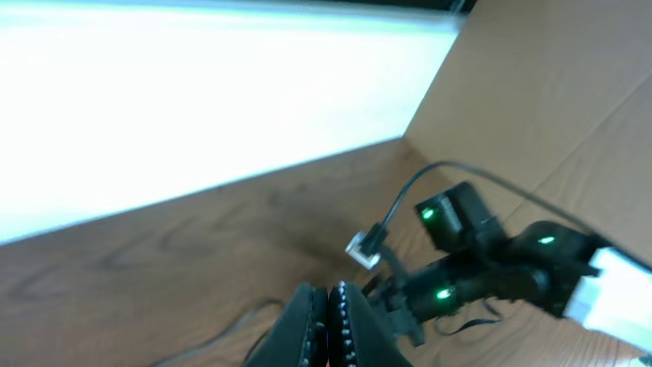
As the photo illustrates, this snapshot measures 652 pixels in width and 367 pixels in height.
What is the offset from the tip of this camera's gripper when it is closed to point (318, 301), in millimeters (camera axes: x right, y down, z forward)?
(-2, -4, -12)

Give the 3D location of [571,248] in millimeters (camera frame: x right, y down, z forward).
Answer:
(219, 58, 296)

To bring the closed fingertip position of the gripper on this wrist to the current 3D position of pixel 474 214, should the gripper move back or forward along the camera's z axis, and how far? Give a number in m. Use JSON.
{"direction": "forward", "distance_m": 0.251}

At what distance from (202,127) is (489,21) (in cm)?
75.2

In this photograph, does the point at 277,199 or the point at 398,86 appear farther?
the point at 398,86

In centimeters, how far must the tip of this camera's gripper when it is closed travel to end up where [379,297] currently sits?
28.3

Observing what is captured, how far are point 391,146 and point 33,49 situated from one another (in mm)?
879

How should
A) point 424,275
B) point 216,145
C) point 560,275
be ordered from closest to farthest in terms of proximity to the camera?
1. point 560,275
2. point 424,275
3. point 216,145

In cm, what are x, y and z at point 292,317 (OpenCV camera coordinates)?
(-0.8, 2.9, 7.1)

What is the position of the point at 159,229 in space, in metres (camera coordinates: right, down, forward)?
(-0.322, 0.088, 0.627)

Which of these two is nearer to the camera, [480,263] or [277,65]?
[480,263]

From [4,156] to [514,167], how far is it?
3.346 ft

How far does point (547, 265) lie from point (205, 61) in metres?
0.531

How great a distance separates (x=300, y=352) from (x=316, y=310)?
0.021m

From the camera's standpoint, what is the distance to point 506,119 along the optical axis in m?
0.859

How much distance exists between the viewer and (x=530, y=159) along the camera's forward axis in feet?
2.742

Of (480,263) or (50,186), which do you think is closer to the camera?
(480,263)

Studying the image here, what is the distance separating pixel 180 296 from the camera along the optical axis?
554 millimetres

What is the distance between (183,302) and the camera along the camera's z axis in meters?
0.548

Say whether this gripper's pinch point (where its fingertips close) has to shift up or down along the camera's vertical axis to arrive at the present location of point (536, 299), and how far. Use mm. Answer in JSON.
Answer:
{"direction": "down", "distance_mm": 70}

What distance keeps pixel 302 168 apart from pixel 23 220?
0.550 m

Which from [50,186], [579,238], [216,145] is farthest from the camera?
[216,145]

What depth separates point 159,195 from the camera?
25.86 inches

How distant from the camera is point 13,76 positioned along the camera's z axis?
39.2 centimetres

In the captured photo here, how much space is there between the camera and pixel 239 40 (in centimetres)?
54.2

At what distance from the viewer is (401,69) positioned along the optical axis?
87.5 centimetres

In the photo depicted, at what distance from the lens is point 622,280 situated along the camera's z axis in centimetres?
26.2
